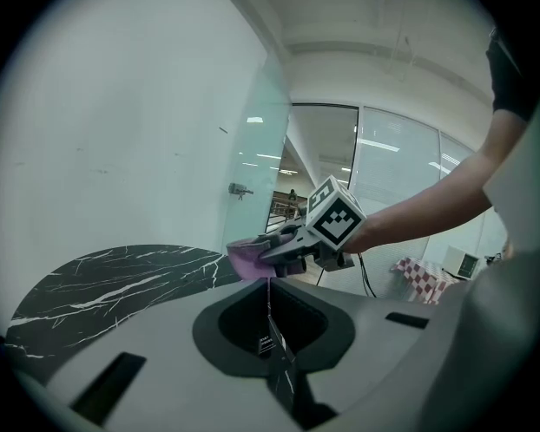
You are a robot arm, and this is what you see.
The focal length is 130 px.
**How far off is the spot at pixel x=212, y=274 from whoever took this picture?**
Roughly 40.4 centimeters.

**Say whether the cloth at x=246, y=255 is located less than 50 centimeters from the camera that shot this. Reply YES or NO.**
YES

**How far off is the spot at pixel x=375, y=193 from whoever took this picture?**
Approximately 118.6 centimeters.

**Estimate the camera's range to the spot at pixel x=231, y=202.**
Roughly 108.4 centimeters from the viewpoint.

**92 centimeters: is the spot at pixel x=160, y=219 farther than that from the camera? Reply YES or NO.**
NO

